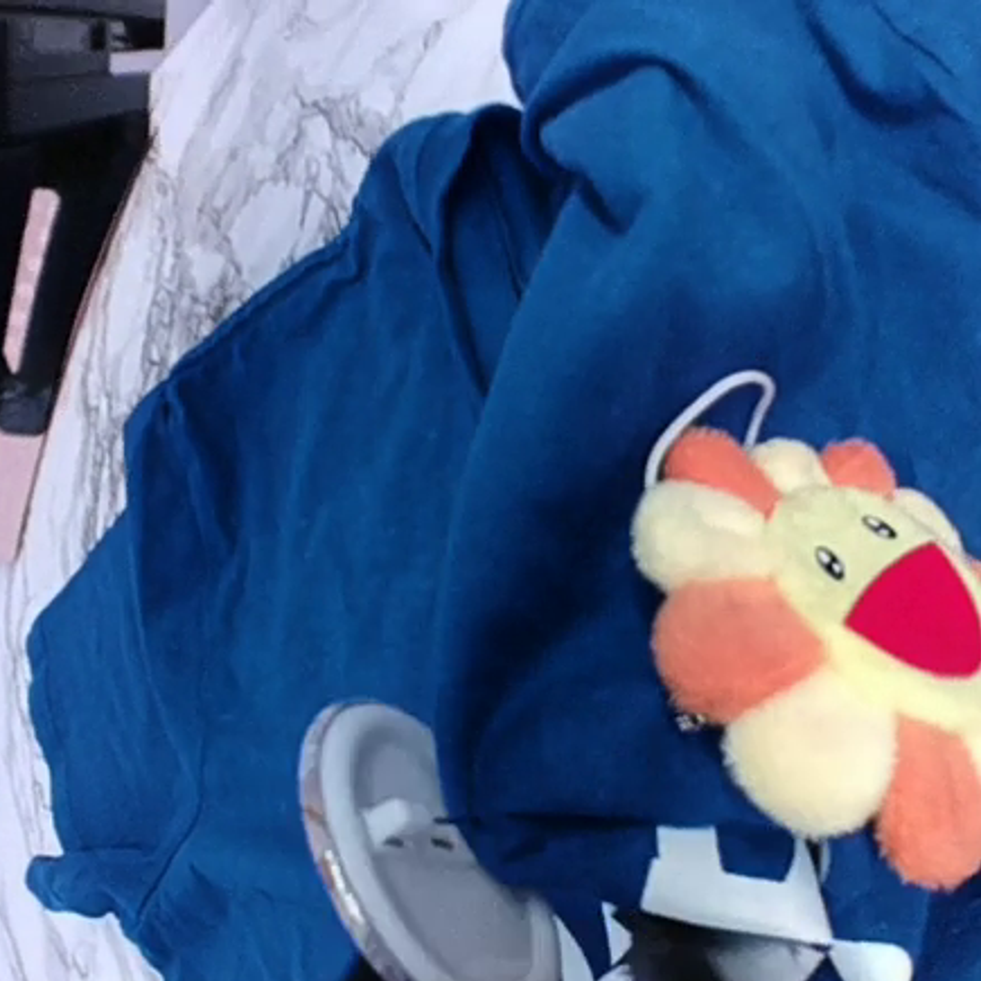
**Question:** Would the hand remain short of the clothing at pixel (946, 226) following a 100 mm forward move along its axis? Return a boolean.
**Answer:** False

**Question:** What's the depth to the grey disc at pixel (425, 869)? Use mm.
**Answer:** 77

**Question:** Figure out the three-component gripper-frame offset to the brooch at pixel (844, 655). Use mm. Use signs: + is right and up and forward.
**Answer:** [+33, +42, +3]

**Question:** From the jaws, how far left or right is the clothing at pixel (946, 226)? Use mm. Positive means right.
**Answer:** +74

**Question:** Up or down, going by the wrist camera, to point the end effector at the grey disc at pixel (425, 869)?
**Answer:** up

